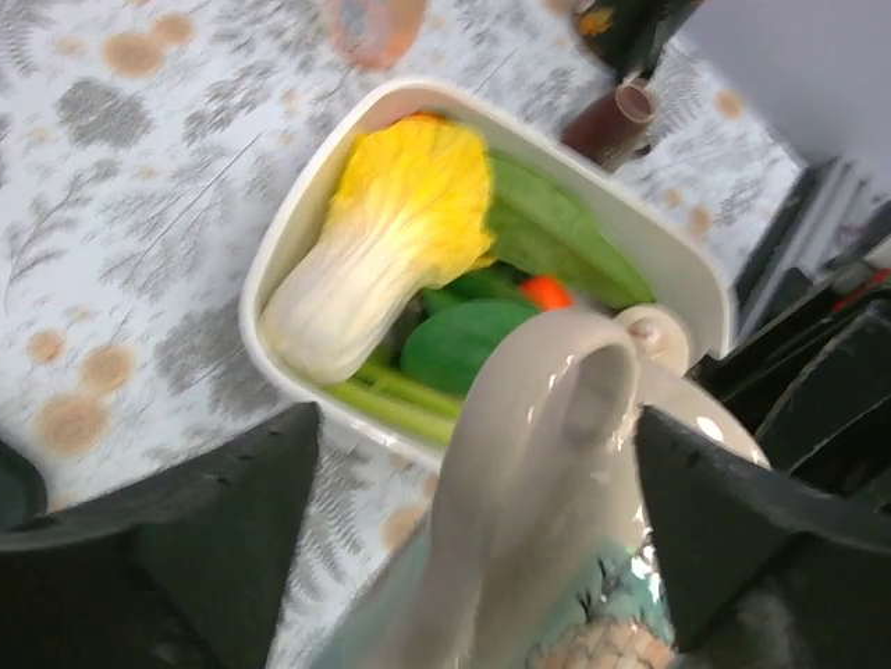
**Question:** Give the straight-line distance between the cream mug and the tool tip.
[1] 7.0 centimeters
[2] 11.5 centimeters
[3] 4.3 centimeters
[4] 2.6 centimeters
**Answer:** [3] 4.3 centimeters

